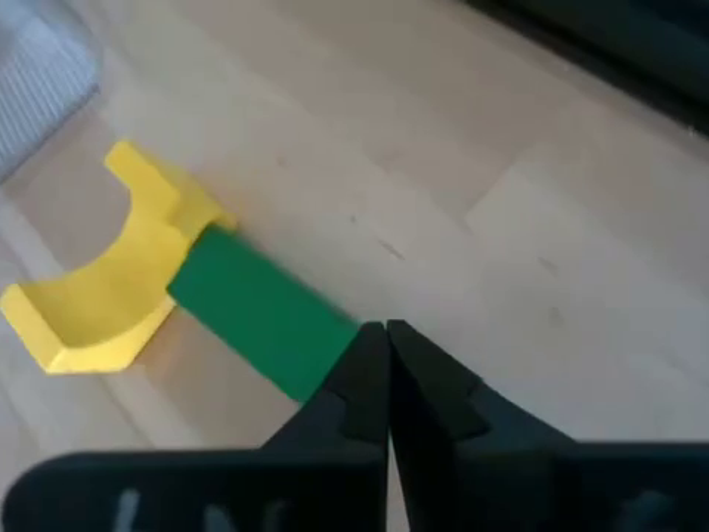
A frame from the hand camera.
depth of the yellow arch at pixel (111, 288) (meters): 0.128
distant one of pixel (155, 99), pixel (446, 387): pixel (155, 99)
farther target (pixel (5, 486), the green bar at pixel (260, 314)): pixel (5, 486)
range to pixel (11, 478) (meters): 0.148
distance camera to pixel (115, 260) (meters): 0.130
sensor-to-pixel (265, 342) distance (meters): 0.122
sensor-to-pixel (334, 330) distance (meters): 0.119
